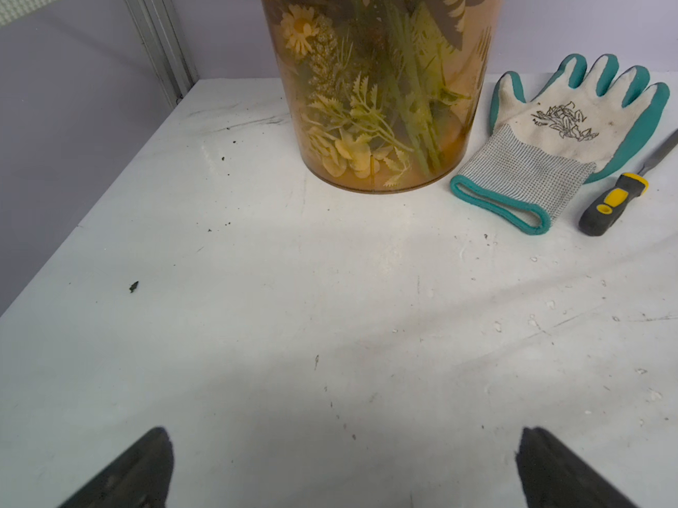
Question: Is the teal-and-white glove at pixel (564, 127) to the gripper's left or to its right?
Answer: Going by the photo, right.

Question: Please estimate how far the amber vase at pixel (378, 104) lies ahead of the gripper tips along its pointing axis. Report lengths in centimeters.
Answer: 16.8 cm from the fingertips.

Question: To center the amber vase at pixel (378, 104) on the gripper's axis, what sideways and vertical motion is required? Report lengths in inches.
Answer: The in-plane displacement from the gripper axis to the amber vase at pixel (378, 104) amounts to 0.7 in right and 2.6 in up.

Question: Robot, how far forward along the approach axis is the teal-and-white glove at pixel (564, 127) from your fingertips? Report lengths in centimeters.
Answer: Roughly 21.8 cm.

